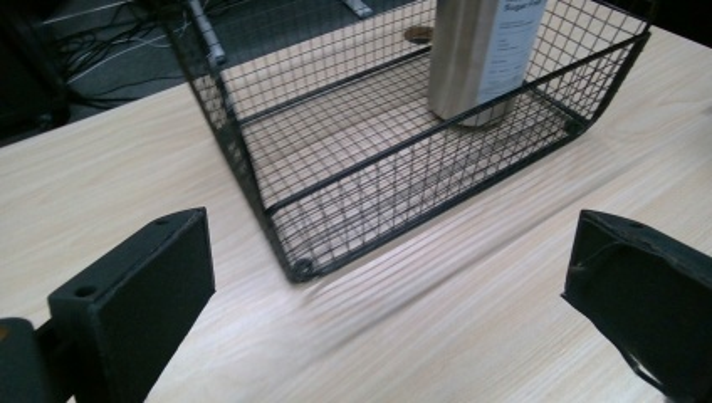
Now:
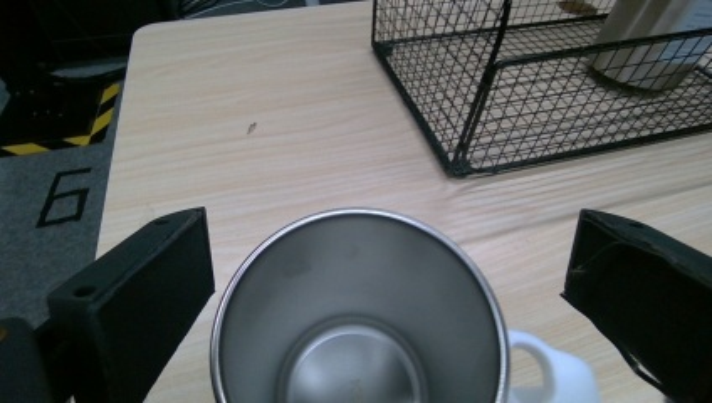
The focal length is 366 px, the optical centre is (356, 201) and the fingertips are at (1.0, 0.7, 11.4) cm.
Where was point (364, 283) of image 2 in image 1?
out of view
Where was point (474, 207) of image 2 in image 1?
[321, 314]
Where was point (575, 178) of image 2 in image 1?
[419, 250]
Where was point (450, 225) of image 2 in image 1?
[296, 345]
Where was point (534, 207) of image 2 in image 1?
[381, 297]
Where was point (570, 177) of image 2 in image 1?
[414, 249]
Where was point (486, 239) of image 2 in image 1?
[333, 351]
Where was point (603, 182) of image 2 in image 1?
[446, 246]
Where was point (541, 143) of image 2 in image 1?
[383, 218]
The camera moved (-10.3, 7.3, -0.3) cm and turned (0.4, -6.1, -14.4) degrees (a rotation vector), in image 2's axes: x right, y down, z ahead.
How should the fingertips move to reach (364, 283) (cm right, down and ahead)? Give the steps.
Same point in image 1: out of view, so can't triangulate
Depth by eye ≈ 13.9 cm
Right of the camera = (x − centre x) × depth ÷ focal length = (364 − 356) × 13.9 ÷ 366 = 0.3 cm
Down from the camera = (y − centre y) × depth ÷ focal length = (283 − 201) × 13.9 ÷ 366 = 3.1 cm
From the fingertips = (right, down, depth) − fingertips = (0.3, 3.1, 13.9) − (1.0, 0.7, 11.4) = (-0.7, 2.4, 2.5) cm
Between the fingers? no
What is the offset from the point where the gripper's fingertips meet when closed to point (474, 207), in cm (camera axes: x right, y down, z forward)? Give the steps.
Same point in image 1: (321, 314)
Lens distortion: small
With the camera's turn undone = (321, 314) rotated by (-0.4, 6.1, 14.4) degrees = (333, 308)
Disparity in x = 333 − 474 = -141 px
Pixels from centre = 333 − 356 = -23 px
Depth = (focal length × move right − pixels from centre × move ahead) ÷ disparity = (366 × (-10.3) − (-23) × (-0.3)) ÷ (-141) = (-3769.8 − 6.9) ÷ (-141) = -3776.7 ÷ (-141) = 26.8 cm
Right of the camera = (x − centre x) × depth ÷ focal length = (474 − 356) × 26.8 ÷ 366 = 8.6 cm
Down from the camera = (y − centre y) × depth ÷ focal length = (207 − 201) × 26.8 ÷ 366 = 0.4 cm
From the fingertips = (right, down, depth) − fingertips = (8.6, 0.4, 26.8) − (1.0, 0.7, 11.4) = (7.6, -0.3, 15.4) cm
Between the fingers? no
